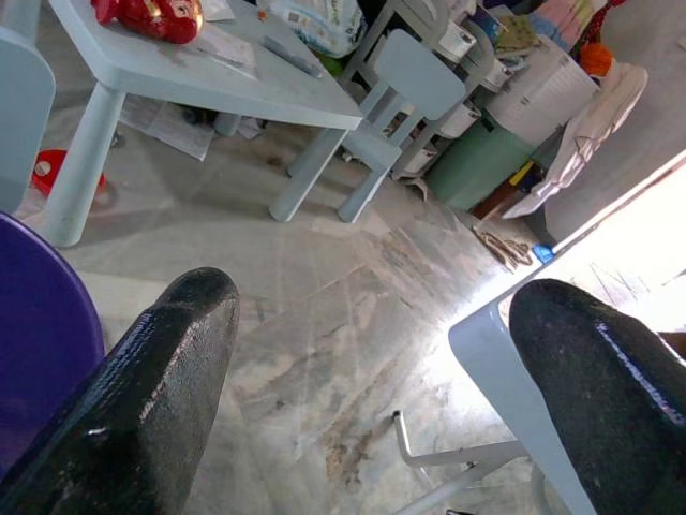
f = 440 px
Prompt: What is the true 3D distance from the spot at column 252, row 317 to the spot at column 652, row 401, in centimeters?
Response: 109.1 centimeters

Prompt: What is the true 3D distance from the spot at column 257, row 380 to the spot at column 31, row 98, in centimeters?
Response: 75.9 centimeters

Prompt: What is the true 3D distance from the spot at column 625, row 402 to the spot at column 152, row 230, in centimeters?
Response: 116.4 centimeters

